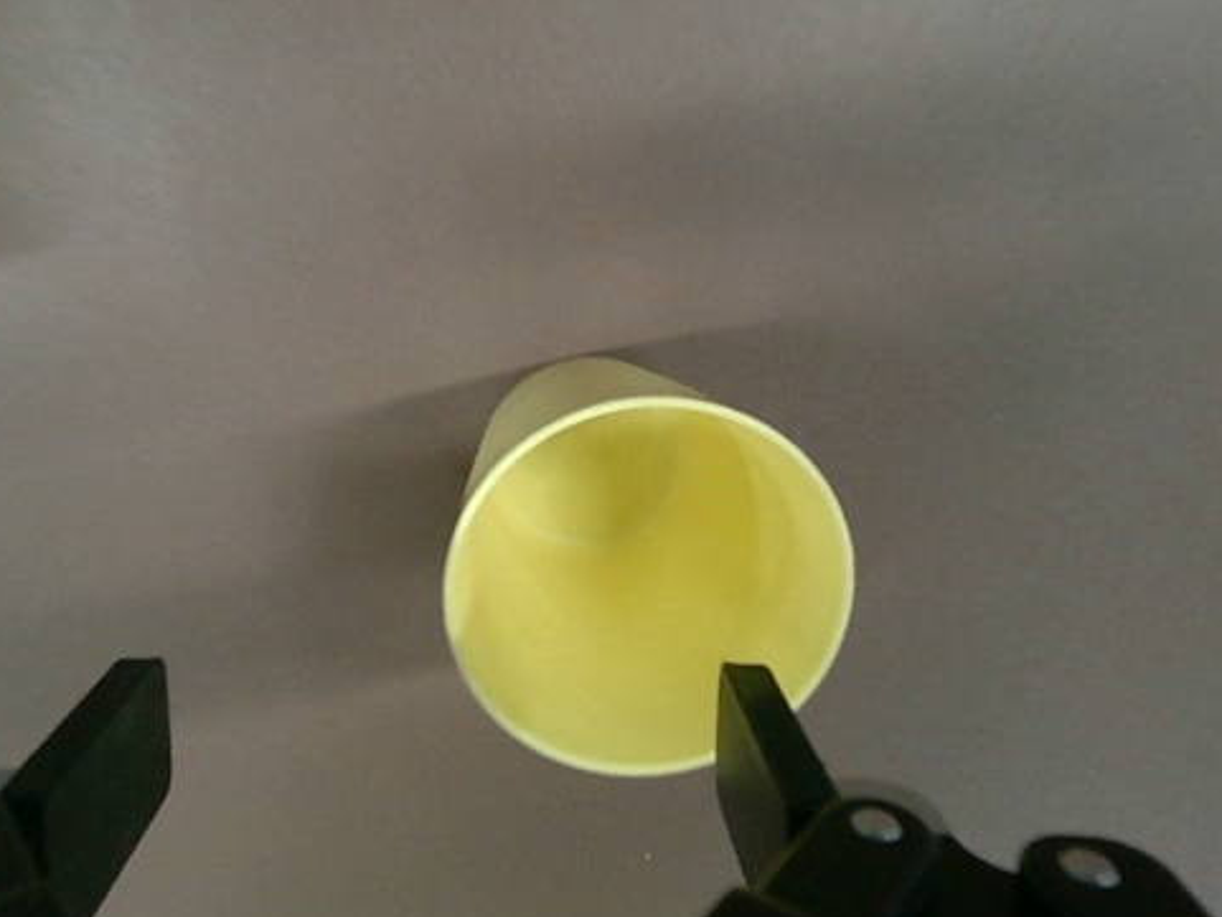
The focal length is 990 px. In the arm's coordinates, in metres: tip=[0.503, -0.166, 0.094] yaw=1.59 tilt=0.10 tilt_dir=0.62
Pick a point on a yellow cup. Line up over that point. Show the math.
Yellow cup: at (644, 539)
Spot straight below the gripper: (443, 523)
Gap right in the picture ≈ 0.052 m
Gap up in the picture ≈ -0.002 m
Picture right, in the arm's axes = (cos(yaw), sin(yaw)) = (cos(1.59), sin(1.59)) = (-0.019, 1.000)
Picture up, in the arm's axes = (-sin(yaw), cos(yaw)) = (-1.000, -0.019)
Move = gap right * picture right + gap up * picture up = 0.052 * (-0.019, 1.000) + (-0.002) * (-1.000, -0.019) = (0.001, 0.052) m
New position = tip + move = (0.503, -0.166) + (0.001, 0.052) = (0.504, -0.114) m
Distance to move = sqrt(0.001^2 + 0.052^2) = 0.052 m
Lined up before moving (within 0.02 m)? 0.052 >= 0.02, so no
